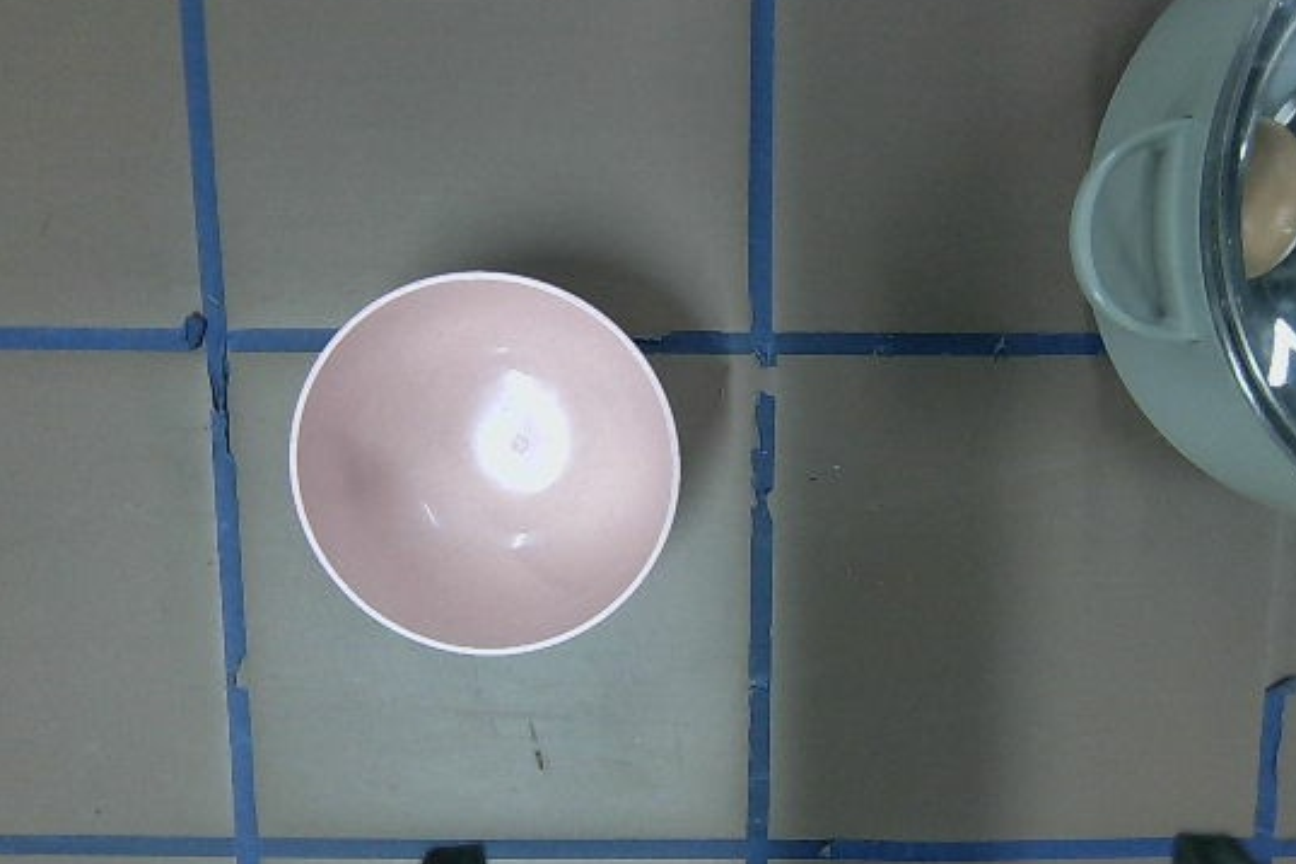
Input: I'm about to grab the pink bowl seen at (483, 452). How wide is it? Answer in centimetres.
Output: about 14.8 cm
